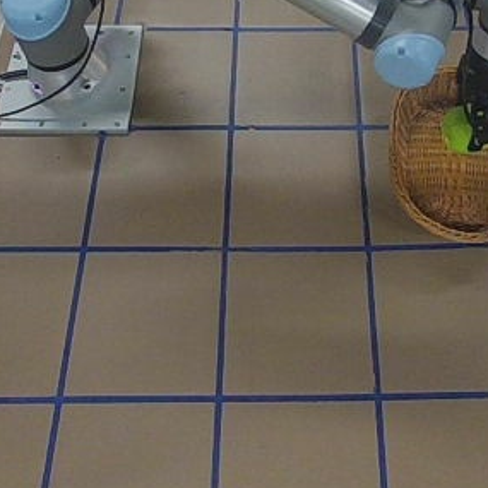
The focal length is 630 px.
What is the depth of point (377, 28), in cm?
74.3
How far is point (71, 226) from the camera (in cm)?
108.7
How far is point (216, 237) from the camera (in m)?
1.077
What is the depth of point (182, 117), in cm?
119.5
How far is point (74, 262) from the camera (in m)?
1.056
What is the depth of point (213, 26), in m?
1.305
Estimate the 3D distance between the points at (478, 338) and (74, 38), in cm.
83.3
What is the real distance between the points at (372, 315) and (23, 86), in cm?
77.6
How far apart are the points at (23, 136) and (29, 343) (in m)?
0.391
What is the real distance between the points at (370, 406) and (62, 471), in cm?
45.1
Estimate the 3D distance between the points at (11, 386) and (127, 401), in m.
0.179
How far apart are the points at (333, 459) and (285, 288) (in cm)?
26.2
